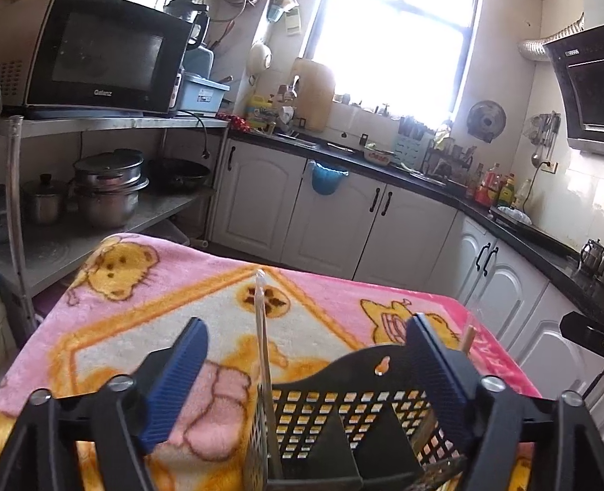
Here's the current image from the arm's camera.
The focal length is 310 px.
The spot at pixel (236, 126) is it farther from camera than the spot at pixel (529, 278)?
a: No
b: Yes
b
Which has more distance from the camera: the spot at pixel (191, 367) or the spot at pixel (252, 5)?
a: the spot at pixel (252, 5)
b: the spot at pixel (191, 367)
a
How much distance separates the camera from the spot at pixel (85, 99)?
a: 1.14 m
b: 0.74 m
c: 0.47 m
c
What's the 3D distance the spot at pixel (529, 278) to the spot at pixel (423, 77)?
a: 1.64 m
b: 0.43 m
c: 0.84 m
a
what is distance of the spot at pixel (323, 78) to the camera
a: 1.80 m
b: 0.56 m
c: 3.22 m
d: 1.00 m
a
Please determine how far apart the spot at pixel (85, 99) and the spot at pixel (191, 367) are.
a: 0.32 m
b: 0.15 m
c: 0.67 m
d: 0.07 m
c
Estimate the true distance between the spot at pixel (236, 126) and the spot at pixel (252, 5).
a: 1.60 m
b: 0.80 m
b
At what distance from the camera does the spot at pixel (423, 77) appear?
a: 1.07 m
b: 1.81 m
b
